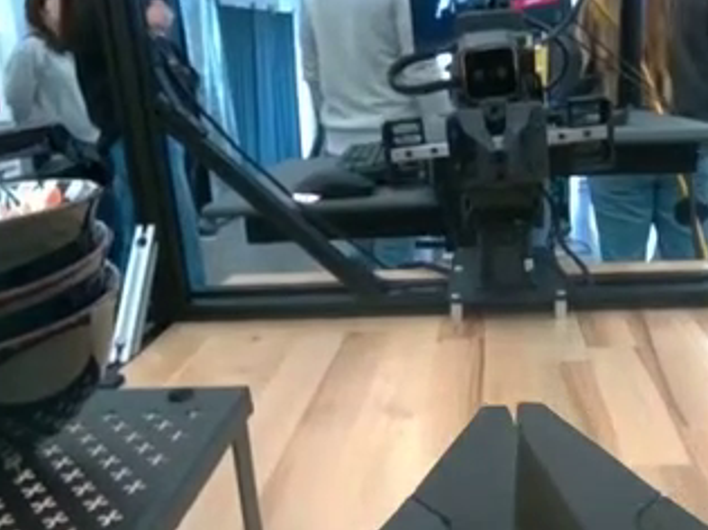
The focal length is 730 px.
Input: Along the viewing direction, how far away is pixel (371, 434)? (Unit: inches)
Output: Depth: 20.5 in.
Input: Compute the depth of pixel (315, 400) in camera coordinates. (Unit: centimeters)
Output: About 58.7 cm from the camera.
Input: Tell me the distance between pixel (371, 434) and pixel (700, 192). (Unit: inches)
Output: Estimated: 36.6 in.
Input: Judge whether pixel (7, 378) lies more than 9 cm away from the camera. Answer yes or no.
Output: Yes
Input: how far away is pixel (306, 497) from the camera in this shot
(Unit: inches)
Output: About 17.8 in.
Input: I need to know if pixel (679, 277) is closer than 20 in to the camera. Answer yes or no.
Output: No
